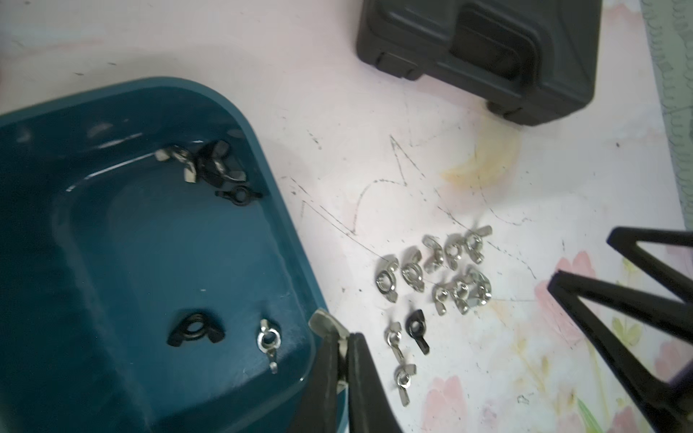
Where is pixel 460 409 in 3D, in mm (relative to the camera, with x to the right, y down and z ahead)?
(124, 194, 254)

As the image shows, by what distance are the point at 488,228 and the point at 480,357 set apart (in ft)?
0.429

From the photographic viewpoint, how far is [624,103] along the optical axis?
0.340 metres

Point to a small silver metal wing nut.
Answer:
(327, 325)

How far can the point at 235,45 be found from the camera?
215mm

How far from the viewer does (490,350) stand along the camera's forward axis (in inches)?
10.51

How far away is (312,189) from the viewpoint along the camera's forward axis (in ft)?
0.742

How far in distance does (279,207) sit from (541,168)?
32.0cm

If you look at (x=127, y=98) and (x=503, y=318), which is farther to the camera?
(x=503, y=318)

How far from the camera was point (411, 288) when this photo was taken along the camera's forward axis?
0.246m

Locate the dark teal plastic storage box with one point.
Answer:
(285, 239)

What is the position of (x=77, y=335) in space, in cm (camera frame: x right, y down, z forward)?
(-17.9, 7.8, 16.3)

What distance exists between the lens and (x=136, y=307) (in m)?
0.187

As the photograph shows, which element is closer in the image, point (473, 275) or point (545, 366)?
point (473, 275)

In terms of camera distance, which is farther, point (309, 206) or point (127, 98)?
point (309, 206)

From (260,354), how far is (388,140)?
0.720ft

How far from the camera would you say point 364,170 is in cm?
24.0

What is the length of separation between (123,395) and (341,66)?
310 millimetres

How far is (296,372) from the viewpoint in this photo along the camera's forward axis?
0.212 meters
